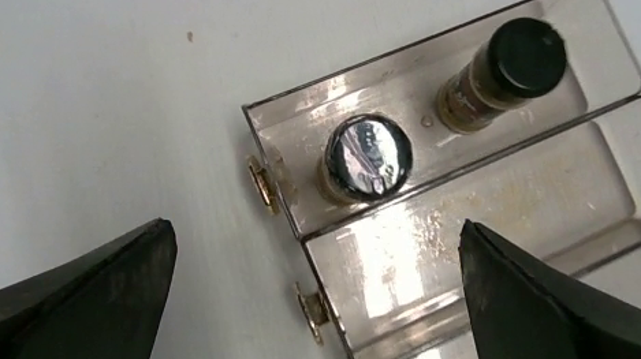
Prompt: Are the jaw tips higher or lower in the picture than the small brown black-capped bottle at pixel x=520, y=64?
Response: lower

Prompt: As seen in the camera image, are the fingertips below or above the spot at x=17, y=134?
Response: below

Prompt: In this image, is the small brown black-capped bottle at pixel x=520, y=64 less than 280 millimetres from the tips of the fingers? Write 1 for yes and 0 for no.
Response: 1

